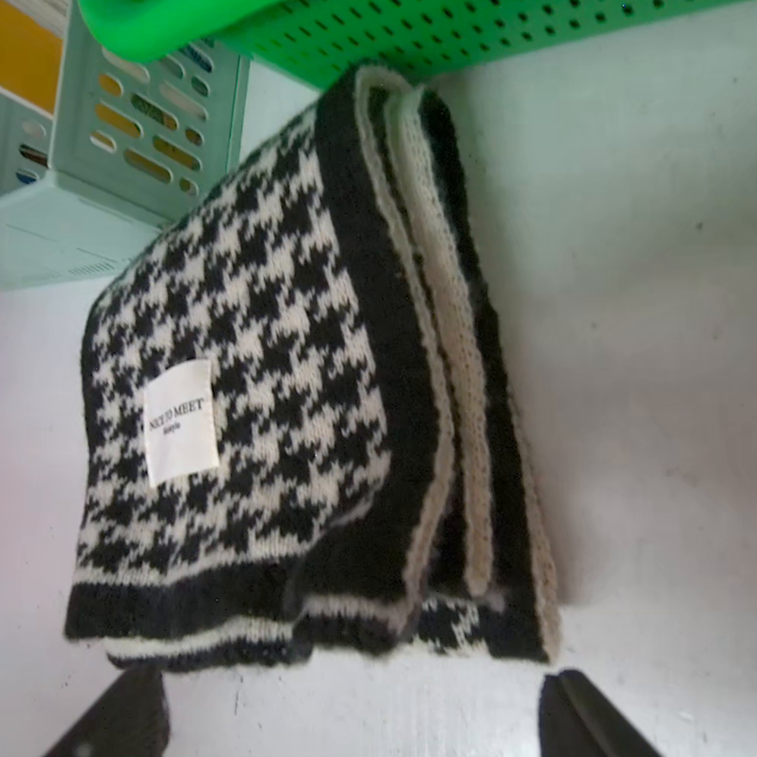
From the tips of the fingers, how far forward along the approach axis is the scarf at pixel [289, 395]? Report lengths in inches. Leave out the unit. 3.9
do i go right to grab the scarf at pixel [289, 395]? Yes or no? no
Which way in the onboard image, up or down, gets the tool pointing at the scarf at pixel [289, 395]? up
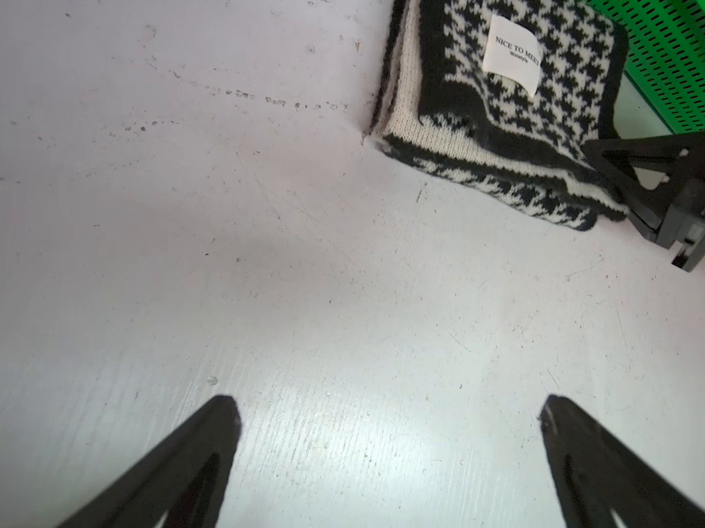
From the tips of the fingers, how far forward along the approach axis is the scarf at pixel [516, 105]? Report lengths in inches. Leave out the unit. 7.3
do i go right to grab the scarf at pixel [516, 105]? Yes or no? yes
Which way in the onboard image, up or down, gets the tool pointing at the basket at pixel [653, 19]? up
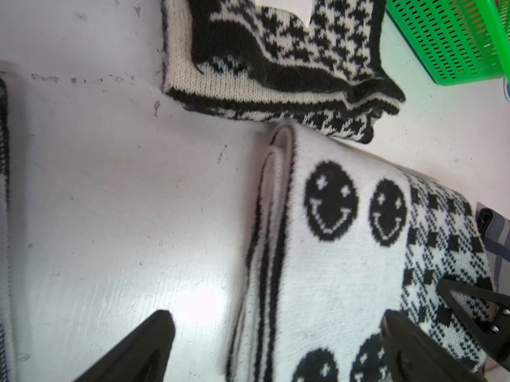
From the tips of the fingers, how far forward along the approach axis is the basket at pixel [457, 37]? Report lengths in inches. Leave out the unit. 10.3
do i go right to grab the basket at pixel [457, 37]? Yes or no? yes
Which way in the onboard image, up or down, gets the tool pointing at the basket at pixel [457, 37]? up
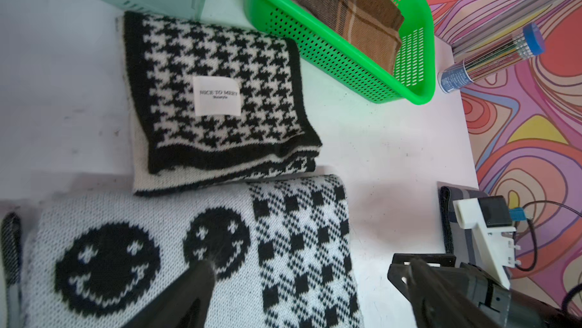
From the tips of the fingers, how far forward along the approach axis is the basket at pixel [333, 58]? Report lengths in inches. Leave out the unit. 11.9
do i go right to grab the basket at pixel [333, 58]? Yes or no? yes
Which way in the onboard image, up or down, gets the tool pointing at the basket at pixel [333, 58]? up
